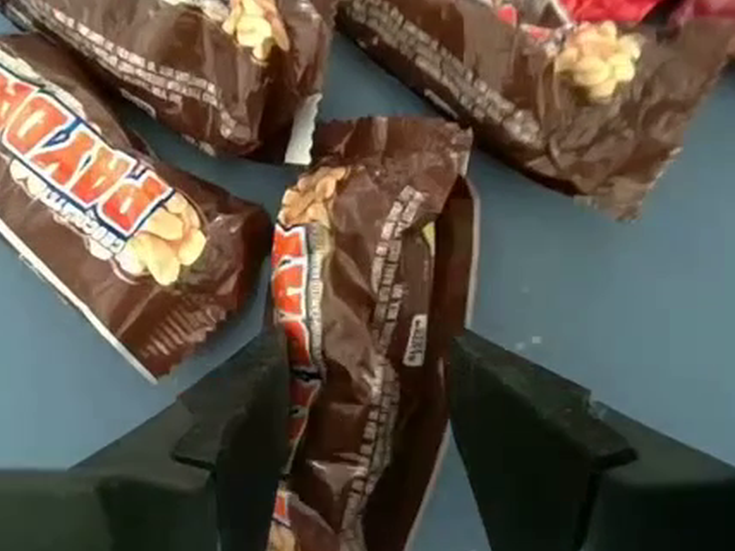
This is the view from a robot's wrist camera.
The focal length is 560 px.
Q1. Q: lateral offset of the dark brown Payday bar @ <138, 237> from the end effector's fingertips. A rough figure will do. Answer in a sentence.
A1. Seen from the wrist camera, the dark brown Payday bar @ <138, 237> is offset from the fingertips by 42 millimeters left.

Q2. Range to the dark brown Payday bar @ <138, 237>? A rough figure will do. Answer in a sentence.
A2. Seen from the camera, the dark brown Payday bar @ <138, 237> lies at a depth of 99 millimeters.

